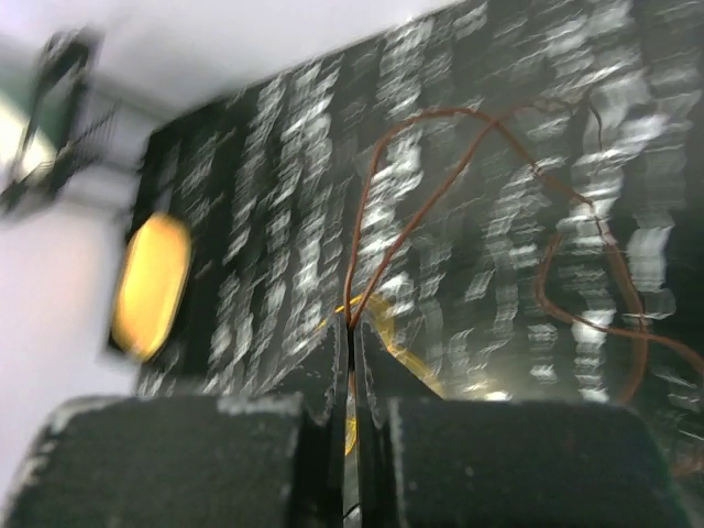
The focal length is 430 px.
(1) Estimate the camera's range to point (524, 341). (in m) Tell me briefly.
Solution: 0.367 m, roughly.
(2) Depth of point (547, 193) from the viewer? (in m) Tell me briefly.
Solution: Around 0.376 m.
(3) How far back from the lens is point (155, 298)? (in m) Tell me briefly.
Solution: About 0.676 m.
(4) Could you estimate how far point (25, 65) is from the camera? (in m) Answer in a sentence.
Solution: Its depth is about 0.622 m.
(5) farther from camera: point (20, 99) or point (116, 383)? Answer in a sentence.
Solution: Point (116, 383) sits farther back.
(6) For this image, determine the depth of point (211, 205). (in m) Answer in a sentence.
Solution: The depth is 0.687 m.
